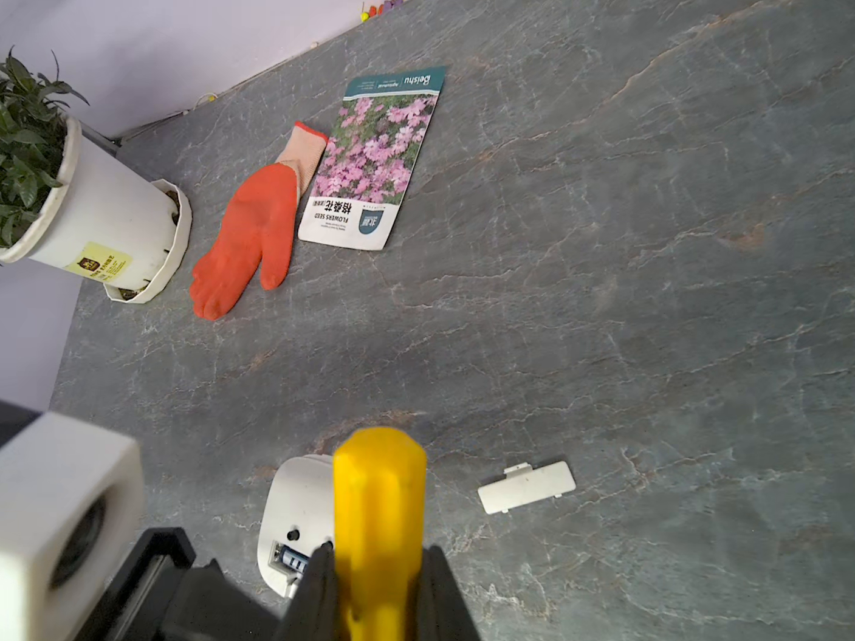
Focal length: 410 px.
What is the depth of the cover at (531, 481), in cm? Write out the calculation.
Real span ≈ 5.8 cm
Edge pixels: (479, 498), (570, 470)
Span in pixels = √((570 − 479)² + (498 − 470)²) = 95 px
Distance = focal length × real span / span in pixels = 410 × 5.8 / 95 = 25.0 cm
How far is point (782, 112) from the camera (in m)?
0.245
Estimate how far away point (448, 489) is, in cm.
28.3
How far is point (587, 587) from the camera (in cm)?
23.2
